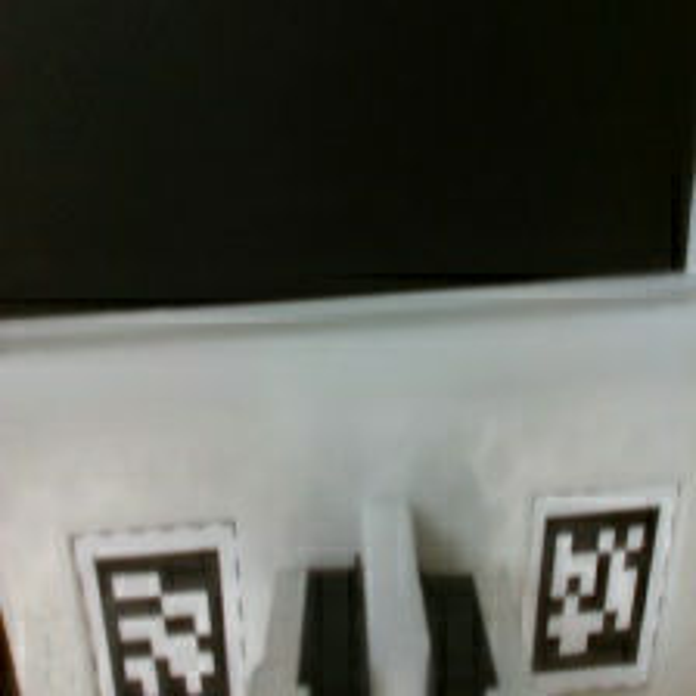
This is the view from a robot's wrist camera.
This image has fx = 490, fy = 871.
The depth of point 607,343 is 0.10m.
A string stretched from point 607,343 to point 128,501 would measure 0.10m.
Point 293,467 and point 187,455 are 0.02m apart.
A straight line from point 302,135 to point 57,591 would be 0.08m long.
Point 57,591 lies at roughly 0.11m from the camera.
Seen from the camera, point 302,135 lies at a depth of 0.09m.
Seen from the camera, point 187,455 lies at a depth of 0.10m.
